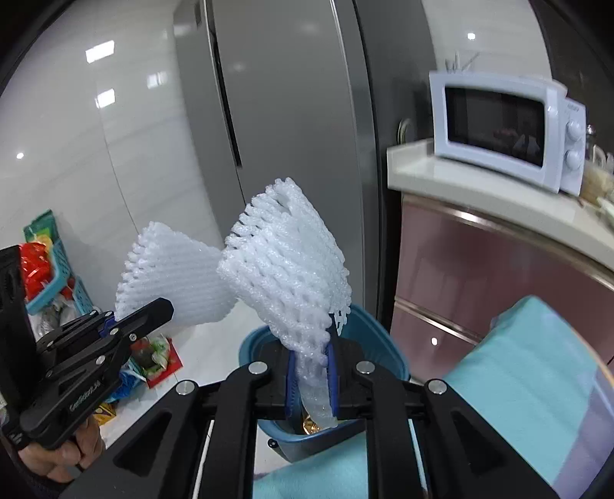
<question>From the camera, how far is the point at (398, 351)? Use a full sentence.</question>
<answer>The depth of the point at (398, 351) is 27.8 centimeters.</answer>
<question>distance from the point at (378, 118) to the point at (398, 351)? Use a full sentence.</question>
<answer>Between the point at (378, 118) and the point at (398, 351), the distance is 45.8 centimeters.</answer>
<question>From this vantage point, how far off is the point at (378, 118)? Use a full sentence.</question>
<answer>The camera is separated from the point at (378, 118) by 42.4 centimeters.</answer>
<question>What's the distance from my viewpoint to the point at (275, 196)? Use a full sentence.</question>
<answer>The point at (275, 196) has a depth from the camera of 11.6 centimeters.</answer>
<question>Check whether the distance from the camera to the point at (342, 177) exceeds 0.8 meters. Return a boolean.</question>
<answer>false</answer>
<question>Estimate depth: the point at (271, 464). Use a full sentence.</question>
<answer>The estimated depth of the point at (271, 464) from the camera is 64.2 centimeters.</answer>
